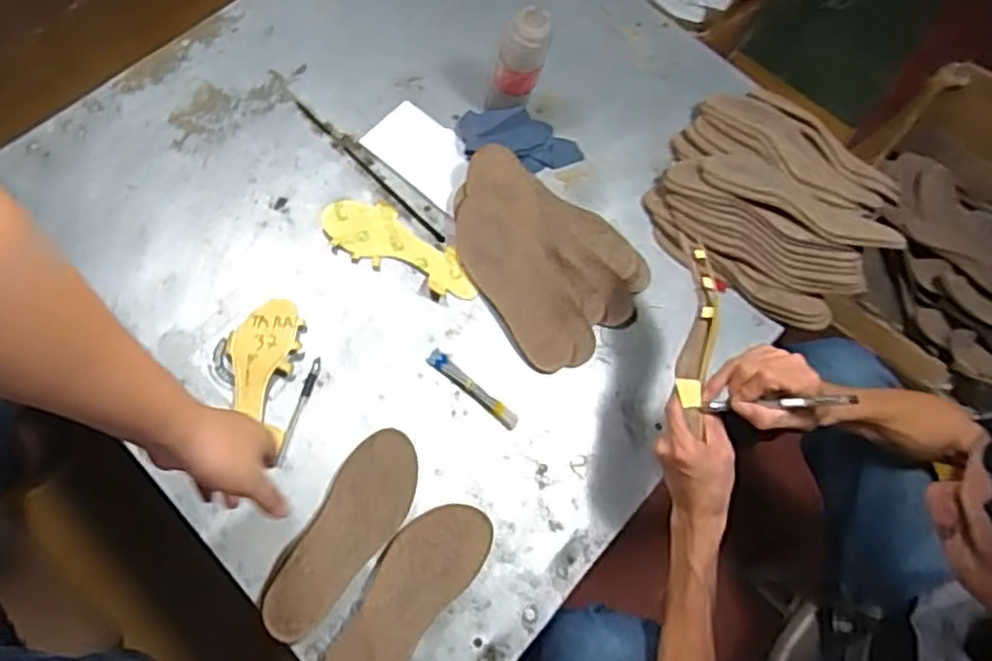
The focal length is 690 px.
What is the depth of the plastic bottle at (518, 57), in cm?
93.3
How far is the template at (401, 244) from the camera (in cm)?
92.7
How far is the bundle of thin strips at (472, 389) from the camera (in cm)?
85.9
